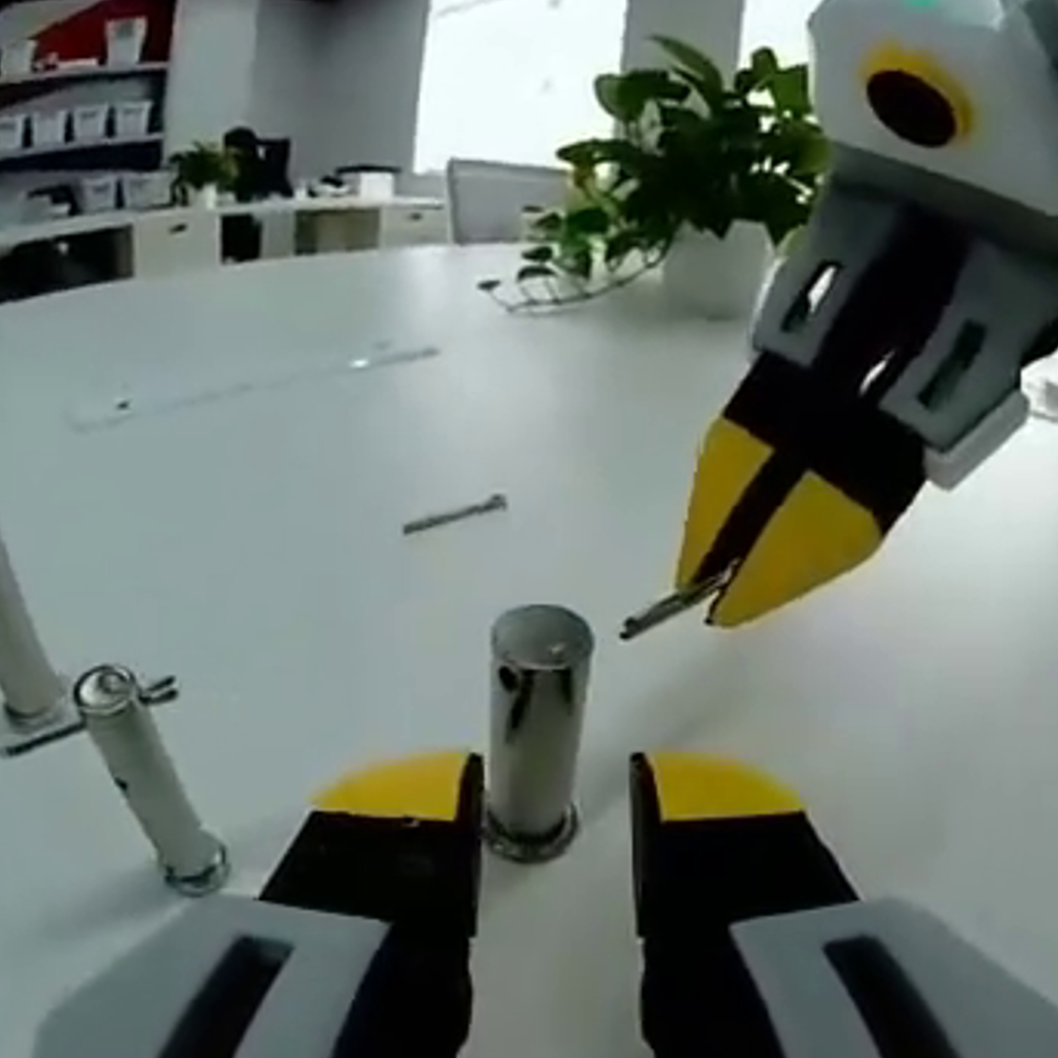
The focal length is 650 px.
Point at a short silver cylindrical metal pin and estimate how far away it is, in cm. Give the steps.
Location: (541, 643)
Edge pixels: (491, 731), (581, 734)
Span in the image = sqrt((581 - 491)**2 + (734 - 731)**2) = 90 px
True span ~ 1.8 cm
Depth = focal length * true span / span in the image = 650 * 1.8 / 90 = 13.0 cm
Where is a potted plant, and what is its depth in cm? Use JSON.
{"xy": [704, 171], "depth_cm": 68.0}
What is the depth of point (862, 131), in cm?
13.0
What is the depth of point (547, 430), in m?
0.389
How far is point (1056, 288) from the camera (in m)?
0.119
